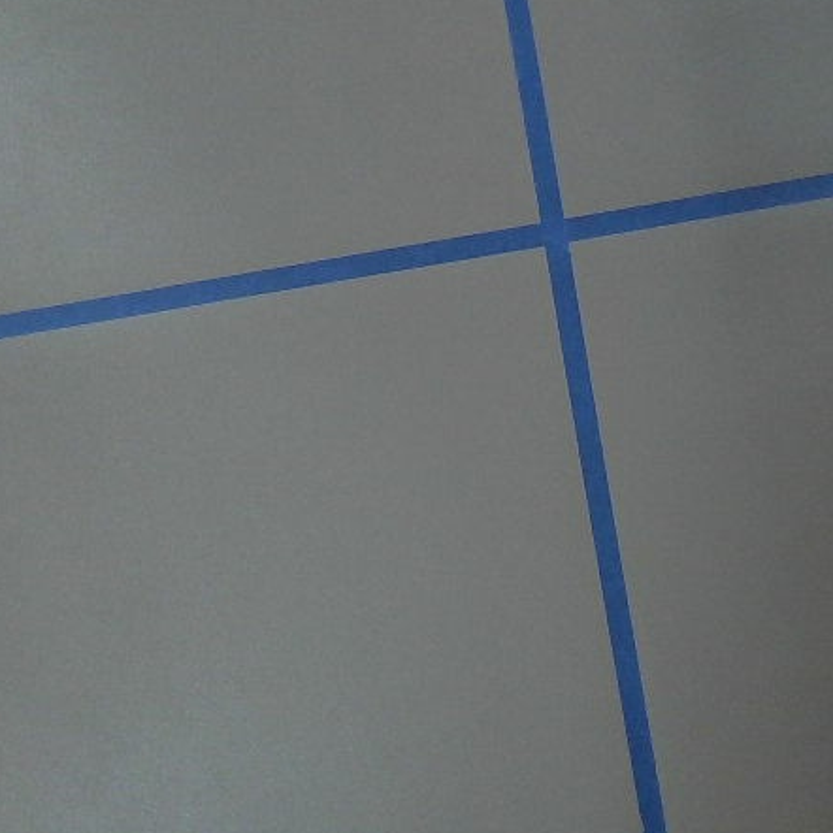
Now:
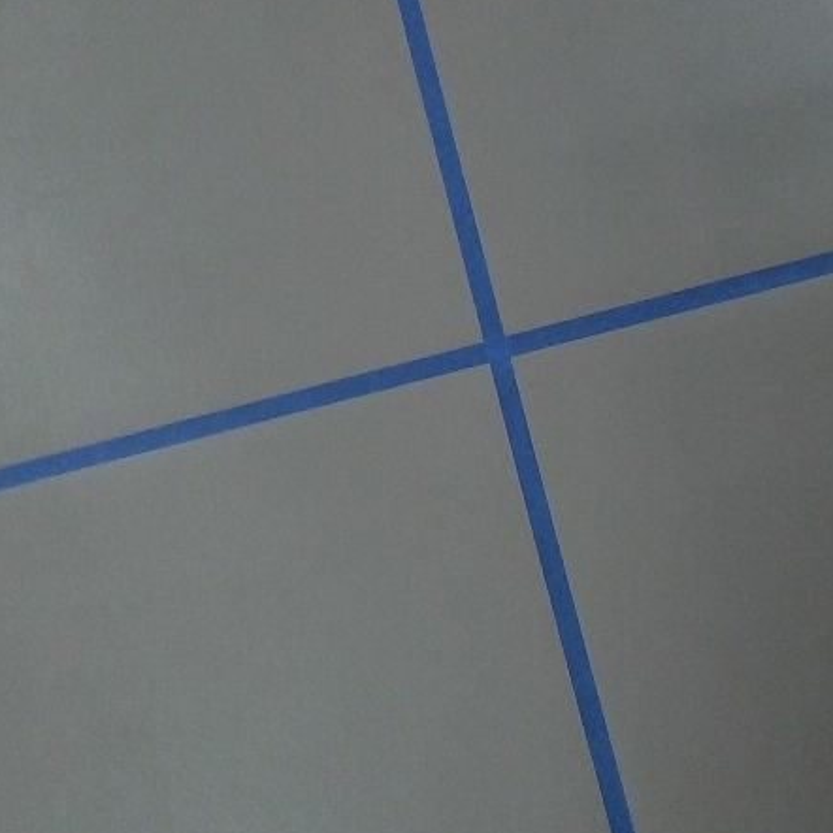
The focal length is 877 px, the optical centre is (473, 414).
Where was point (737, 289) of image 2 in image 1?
[816, 188]
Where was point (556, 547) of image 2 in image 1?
[598, 446]
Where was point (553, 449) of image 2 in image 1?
[603, 343]
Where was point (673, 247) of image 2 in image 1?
[752, 136]
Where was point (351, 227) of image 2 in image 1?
[406, 83]
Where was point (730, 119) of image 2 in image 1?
[827, 1]
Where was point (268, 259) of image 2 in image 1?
[313, 111]
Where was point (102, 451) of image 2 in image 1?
[121, 305]
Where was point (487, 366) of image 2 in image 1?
[541, 249]
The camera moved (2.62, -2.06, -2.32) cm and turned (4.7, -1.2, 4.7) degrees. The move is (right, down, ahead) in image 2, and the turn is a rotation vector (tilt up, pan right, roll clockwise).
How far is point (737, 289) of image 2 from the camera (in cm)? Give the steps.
Match in image 1: (816, 188)
Lens distortion: small
Corrected for the turn = (816, 188) rotated by (-4.7, 1.2, -4.7) degrees = (814, 234)
Disparity in x = 814 − 737 = 77 px
Pixels from centre = 814 − 473 = 341 px
Depth = (focal length × move right − pixels from centre × move ahead) ÷ disparity = (877 × 2.62 − 341 × (-2.32)) ÷ 77 = (2297.74 − (-791.12)) ÷ 77 = 3088.86 ÷ 77 = 40.1 cm
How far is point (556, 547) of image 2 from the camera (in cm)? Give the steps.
Match in image 1: (598, 446)
Lens distortion: small
Corrected for the turn = (598, 446) rotated by (-4.7, 1.2, -4.7) degrees = (623, 507)
Disparity in x = 623 − 556 = 67 px
Pixels from centre = 623 − 473 = 150 px
Depth = (focal length × move right − pixels from centre × move ahead) ÷ disparity = (877 × 2.62 − 150 × (-2.32)) ÷ 67 = (2297.74 − (-348)) ÷ 67 = 2645.74 ÷ 67 = 39.5 cm
